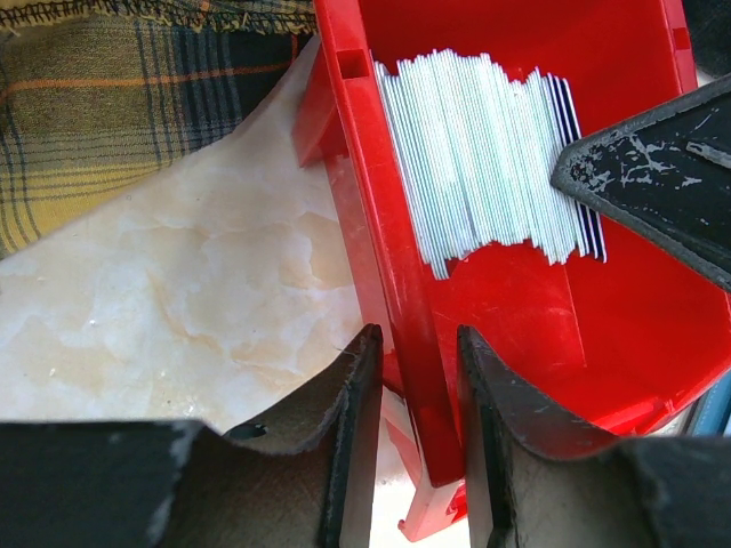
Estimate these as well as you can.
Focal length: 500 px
Is point (x=515, y=230) or is point (x=229, y=378) the farther one from the camera?
point (x=229, y=378)
Is point (x=525, y=190) or is point (x=427, y=38) the farther one from the camera?
point (x=427, y=38)
Can you measure point (x=515, y=230) to point (x=517, y=193)?
0.4 inches
Depth of point (x=463, y=135) from the viewer?
5.1 inches
How far from the camera would you say point (x=539, y=142) is?
5.3 inches
Looking at this photo, what's the depth of point (x=517, y=193)?
5.2 inches
